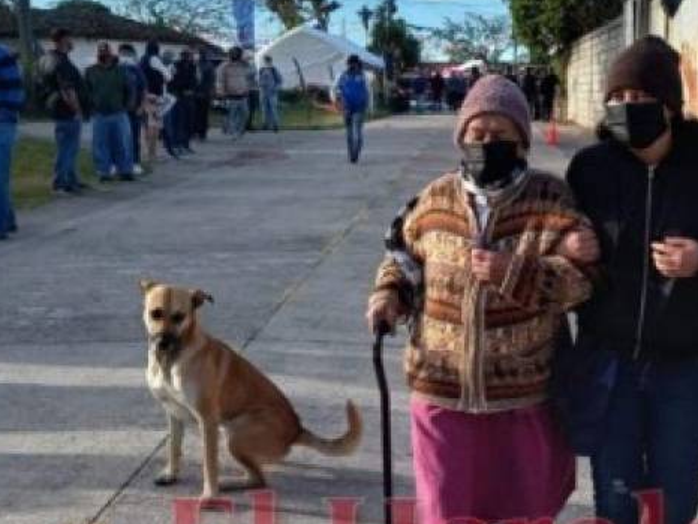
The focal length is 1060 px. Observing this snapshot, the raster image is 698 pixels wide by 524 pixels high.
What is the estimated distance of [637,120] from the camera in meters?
2.62

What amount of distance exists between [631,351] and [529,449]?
379mm

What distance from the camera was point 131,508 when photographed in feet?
12.9

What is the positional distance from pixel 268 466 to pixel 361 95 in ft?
39.2

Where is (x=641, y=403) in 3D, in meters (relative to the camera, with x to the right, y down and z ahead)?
(0.78, 0.38, 2.79)

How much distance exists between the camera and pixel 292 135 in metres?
22.8

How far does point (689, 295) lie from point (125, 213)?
9.10 metres

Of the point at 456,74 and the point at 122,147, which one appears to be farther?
the point at 456,74

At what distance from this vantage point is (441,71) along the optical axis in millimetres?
54826

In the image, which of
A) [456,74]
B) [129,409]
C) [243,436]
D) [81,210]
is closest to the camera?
[243,436]

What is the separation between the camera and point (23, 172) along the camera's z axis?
15.0 metres

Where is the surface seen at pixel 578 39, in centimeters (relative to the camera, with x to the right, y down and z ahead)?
(631, -611, 2847)

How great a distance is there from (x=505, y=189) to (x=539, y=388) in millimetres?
533

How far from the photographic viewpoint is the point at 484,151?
271 centimetres

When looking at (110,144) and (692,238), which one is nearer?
(692,238)

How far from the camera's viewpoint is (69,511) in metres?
3.91

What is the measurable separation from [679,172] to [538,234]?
1.31 feet

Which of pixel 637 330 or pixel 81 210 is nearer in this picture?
pixel 637 330

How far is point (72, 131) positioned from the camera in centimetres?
1241

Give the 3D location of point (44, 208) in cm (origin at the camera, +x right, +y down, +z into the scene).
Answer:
(-322, -57, 1156)

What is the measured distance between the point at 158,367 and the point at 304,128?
73.2ft

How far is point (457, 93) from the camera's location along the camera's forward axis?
41871 mm

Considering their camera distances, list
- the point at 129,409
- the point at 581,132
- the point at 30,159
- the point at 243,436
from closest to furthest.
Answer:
the point at 243,436
the point at 129,409
the point at 30,159
the point at 581,132
